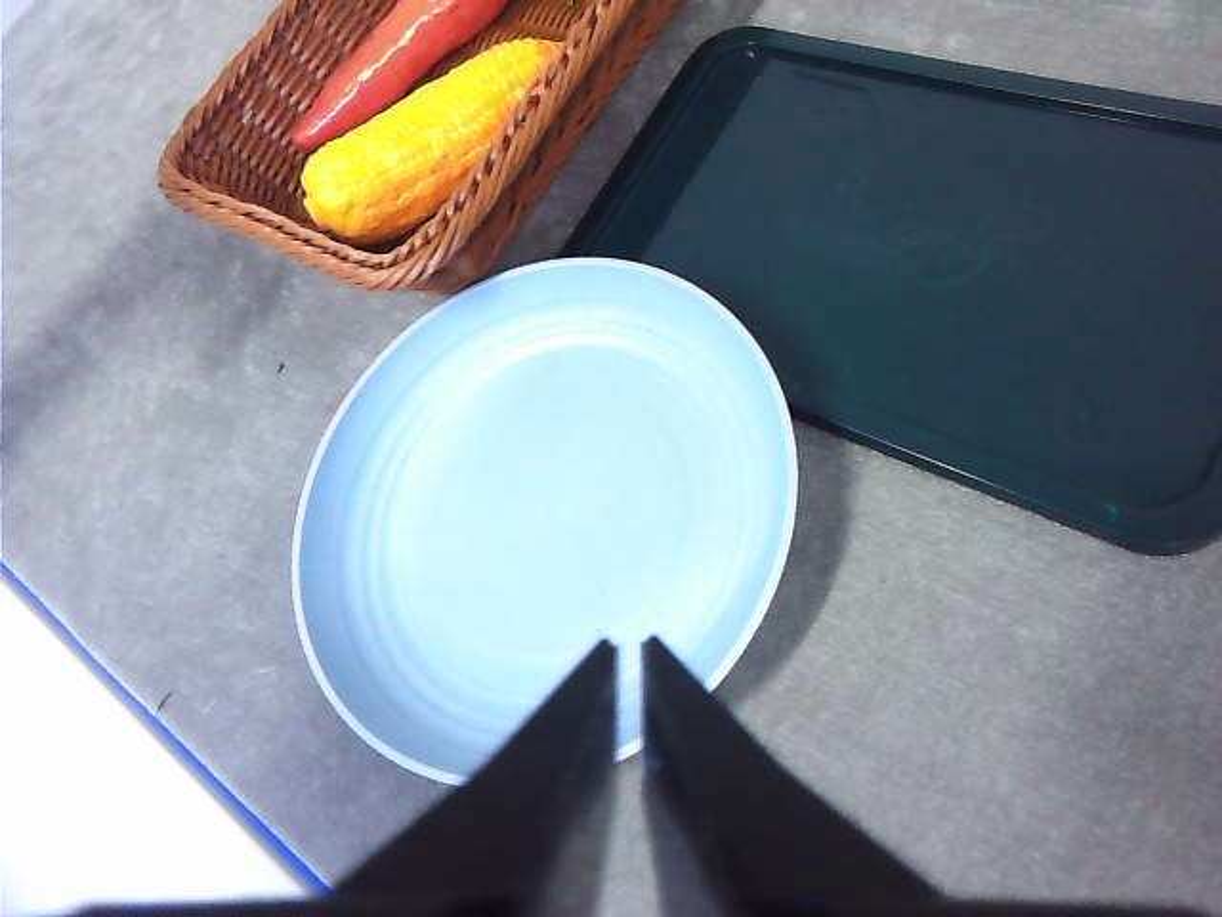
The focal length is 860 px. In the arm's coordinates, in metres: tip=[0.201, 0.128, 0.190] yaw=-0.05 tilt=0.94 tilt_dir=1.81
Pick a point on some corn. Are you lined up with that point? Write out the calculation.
Corn: pixel (392, 170)
Where the gripper would land if it went straight down: (828, 812)
Gap right in the picture ~ -0.140 m
Gap up in the picture ~ 0.244 m
Picture right, in the arm's axes = (cos(yaw), sin(yaw)) = (cos(-0.05), sin(-0.05)) = (0.999, -0.050)
Picture up, in the arm's axes = (-sin(yaw), cos(yaw)) = (0.050, 0.999)
Move = gap right * picture right + gap up * picture up = -0.140 * (0.999, -0.050) + 0.244 * (0.050, 0.999) = (-0.128, 0.251) m
New position = tip + move = (0.201, 0.128) + (-0.128, 0.251) = (0.073, 0.379) m
Distance to move = sqrt((-0.128)**2 + 0.251**2) = 0.282 m
Lined up (within 0.02 m)? 0.282 >= 0.02, so no
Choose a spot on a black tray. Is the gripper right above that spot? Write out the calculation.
Black tray: pixel (969, 256)
Where the gripper would land if it went straight down: (828, 812)
Gap right in the picture ~ 0.073 m
Gap up in the picture ~ 0.182 m
Picture right, in the arm's axes = (cos(yaw), sin(yaw)) = (cos(-0.05), sin(-0.05)) = (0.999, -0.050)
Picture up, in the arm's axes = (-sin(yaw), cos(yaw)) = (0.050, 0.999)
Move = gap right * picture right + gap up * picture up = 0.073 * (0.999, -0.050) + 0.182 * (0.050, 0.999) = (0.082, 0.178) m
New position = tip + move = (0.201, 0.128) + (0.082, 0.178) = (0.283, 0.306) m
Distance to move = sqrt(0.082**2 + 0.178**2) = 0.196 m
Lined up (within 0.02 m)? 0.196 >= 0.02, so no
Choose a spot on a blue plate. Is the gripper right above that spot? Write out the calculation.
Blue plate: pixel (558, 469)
Where the gripper would land if it went straight down: (828, 812)
Gap right in the picture ~ -0.088 m
Gap up in the picture ~ 0.127 m
Picture right, in the arm's axes = (cos(yaw), sin(yaw)) = (cos(-0.05), sin(-0.05)) = (0.999, -0.050)
Picture up, in the arm's axes = (-sin(yaw), cos(yaw)) = (0.050, 0.999)
Move = gap right * picture right + gap up * picture up = -0.088 * (0.999, -0.050) + 0.127 * (0.050, 0.999) = (-0.082, 0.131) m
New position = tip + move = (0.201, 0.128) + (-0.082, 0.131) = (0.119, 0.259) m
Distance to move = sqrt((-0.082)**2 + 0.131**2) = 0.155 m
Lined up (within 0.02 m)? 0.155 >= 0.02, so no
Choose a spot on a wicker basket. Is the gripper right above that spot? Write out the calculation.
Wicker basket: pixel (231, 163)
Where the gripper would land if it went straight down: (828, 812)
Gap right in the picture ~ -0.244 m
Gap up in the picture ~ 0.296 m
Picture right, in the arm's axes = (cos(yaw), sin(yaw)) = (cos(-0.05), sin(-0.05)) = (0.999, -0.050)
Picture up, in the arm's axes = (-sin(yaw), cos(yaw)) = (0.050, 0.999)
Move = gap right * picture right + gap up * picture up = -0.244 * (0.999, -0.050) + 0.296 * (0.050, 0.999) = (-0.229, 0.308) m
New position = tip + move = (0.201, 0.128) + (-0.229, 0.308) = (-0.028, 0.436) m
Distance to move = sqrt((-0.229)**2 + 0.308**2) = 0.384 m
Lined up (within 0.02 m)? 0.384 >= 0.02, so no
